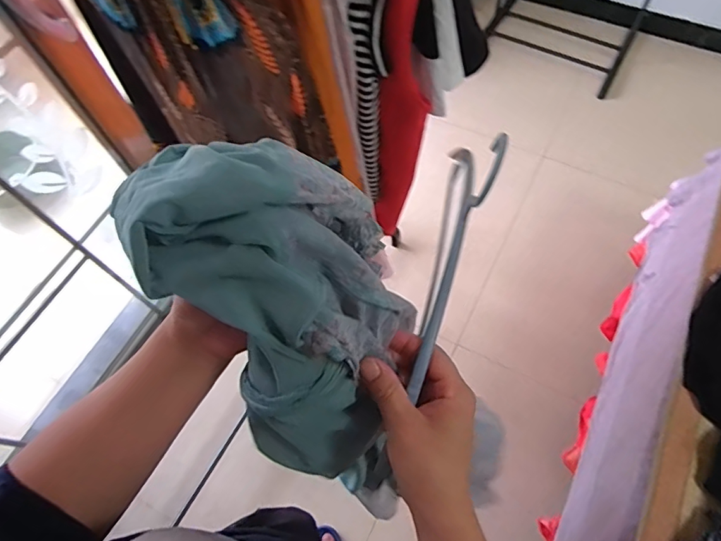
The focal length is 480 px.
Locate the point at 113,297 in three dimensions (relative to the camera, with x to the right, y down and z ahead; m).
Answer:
(-0.584, 0.064, 1.162)

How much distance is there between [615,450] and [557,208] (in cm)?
91.2

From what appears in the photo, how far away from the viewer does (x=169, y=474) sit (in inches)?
51.28

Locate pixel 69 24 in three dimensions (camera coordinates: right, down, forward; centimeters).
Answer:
(-48.8, -41.2, 82.6)

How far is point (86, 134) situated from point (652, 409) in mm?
1230

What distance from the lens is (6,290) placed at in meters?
1.74

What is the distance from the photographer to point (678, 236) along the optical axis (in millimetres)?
1133

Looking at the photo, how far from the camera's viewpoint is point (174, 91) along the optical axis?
657 millimetres

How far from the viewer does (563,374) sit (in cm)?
134.2

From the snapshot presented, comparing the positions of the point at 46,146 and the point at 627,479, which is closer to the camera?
the point at 627,479

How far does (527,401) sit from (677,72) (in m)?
1.41

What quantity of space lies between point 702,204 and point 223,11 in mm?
1104

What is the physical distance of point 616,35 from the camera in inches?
73.65

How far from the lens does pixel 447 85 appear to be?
2.324 feet

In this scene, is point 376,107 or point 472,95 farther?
point 472,95

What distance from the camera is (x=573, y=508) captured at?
101.2 centimetres

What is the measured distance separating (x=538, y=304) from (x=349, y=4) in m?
1.15

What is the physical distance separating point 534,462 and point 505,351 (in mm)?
306

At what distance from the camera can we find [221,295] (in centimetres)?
28.6

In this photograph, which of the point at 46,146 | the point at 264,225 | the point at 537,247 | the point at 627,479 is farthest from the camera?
the point at 537,247

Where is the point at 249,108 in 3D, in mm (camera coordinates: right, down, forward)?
(-135, -198, 596)

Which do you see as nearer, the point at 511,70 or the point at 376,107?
the point at 376,107

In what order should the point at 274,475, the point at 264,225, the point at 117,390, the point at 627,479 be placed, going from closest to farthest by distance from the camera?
the point at 264,225 → the point at 117,390 → the point at 627,479 → the point at 274,475
